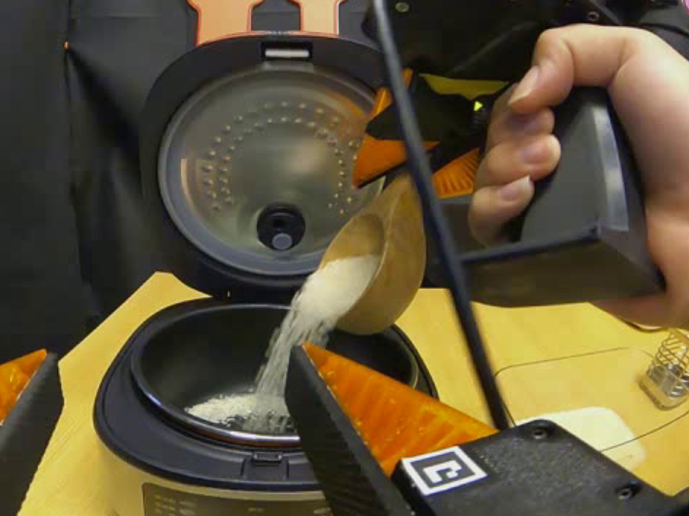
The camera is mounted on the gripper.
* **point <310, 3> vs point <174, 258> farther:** Point <310, 3>
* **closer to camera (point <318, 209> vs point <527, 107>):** Point <527, 107>
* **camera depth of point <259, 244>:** 36.6 cm
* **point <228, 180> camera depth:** 33.3 cm
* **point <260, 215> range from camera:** 35.2 cm
